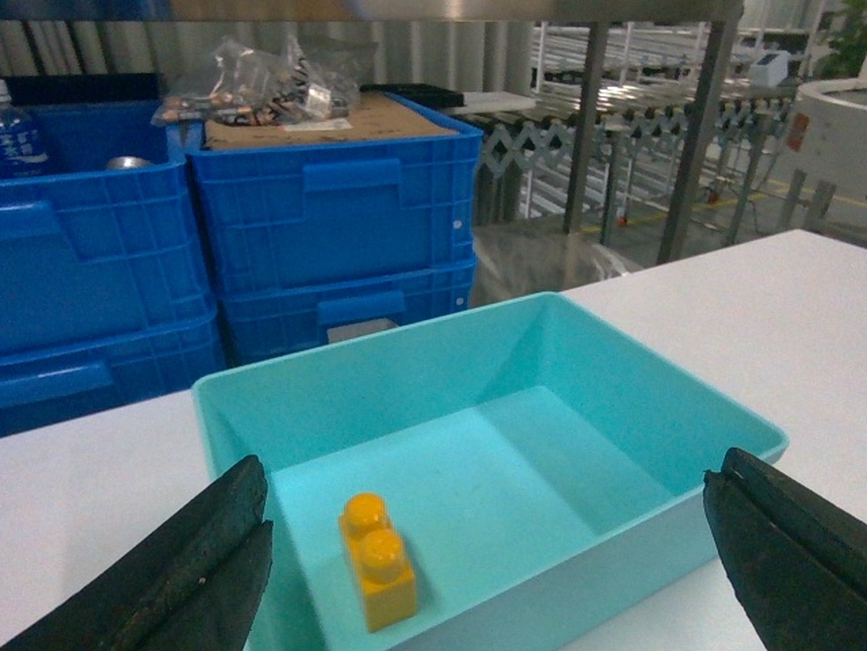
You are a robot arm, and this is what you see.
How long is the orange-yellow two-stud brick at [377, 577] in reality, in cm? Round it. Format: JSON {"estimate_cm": 7}
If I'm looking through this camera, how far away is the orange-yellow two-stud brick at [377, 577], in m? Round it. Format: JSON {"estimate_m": 0.30}
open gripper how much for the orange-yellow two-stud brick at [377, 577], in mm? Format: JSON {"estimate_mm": 31}
